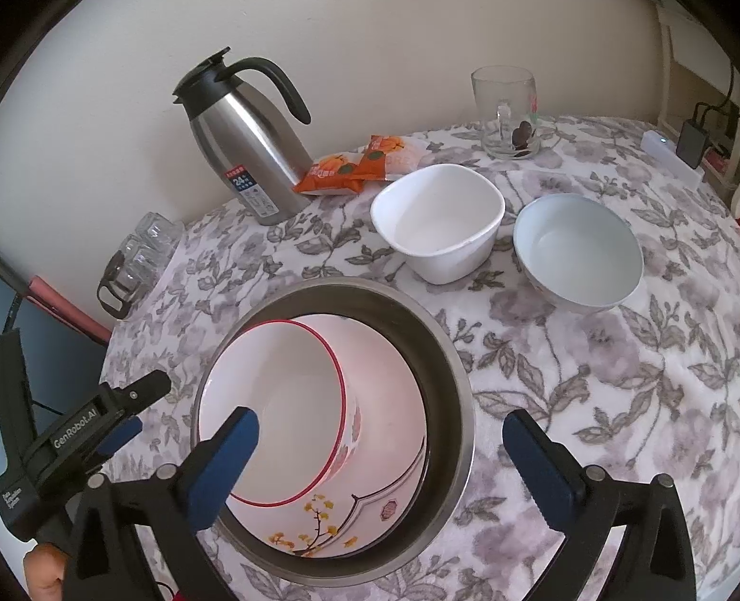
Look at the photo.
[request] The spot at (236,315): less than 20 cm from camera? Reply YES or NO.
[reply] NO
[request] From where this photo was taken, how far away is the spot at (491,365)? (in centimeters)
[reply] 21.1 cm
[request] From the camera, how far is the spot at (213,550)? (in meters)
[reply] 0.197 m
